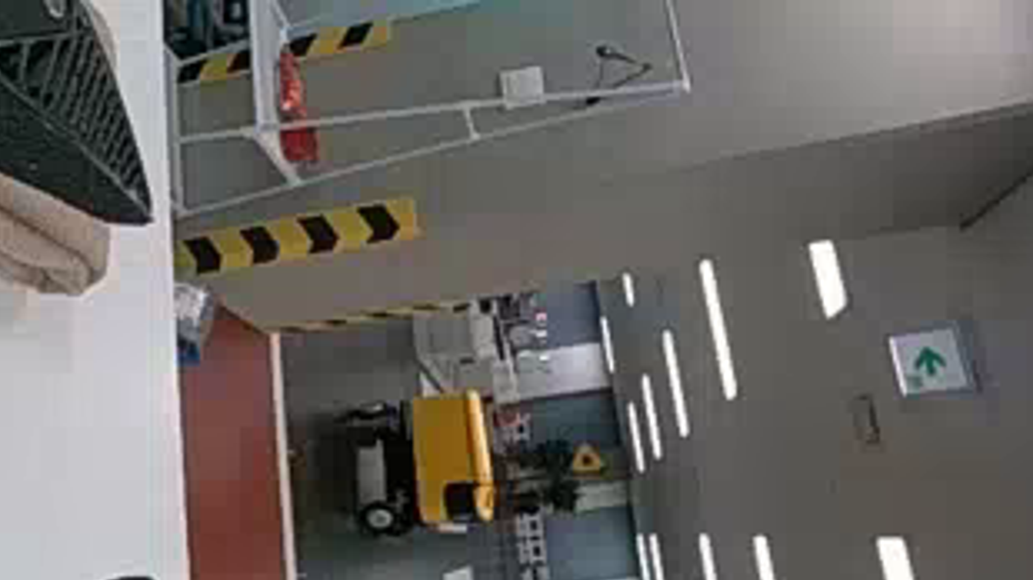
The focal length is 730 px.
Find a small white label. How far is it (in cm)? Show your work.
Pixel: (928, 355)
Endpoints: (894, 369), (966, 356)
Span in the image = sqrt((966 - 894)^2 + (369 - 356)^2) = 73 px
Actual span ≈ 25.6 cm
Distance = focal length * actual span / span in the image = 730 * 25.6 / 73 = 256.0 cm
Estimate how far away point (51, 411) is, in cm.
43.5
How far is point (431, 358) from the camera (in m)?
7.008
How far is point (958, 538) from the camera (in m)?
2.981
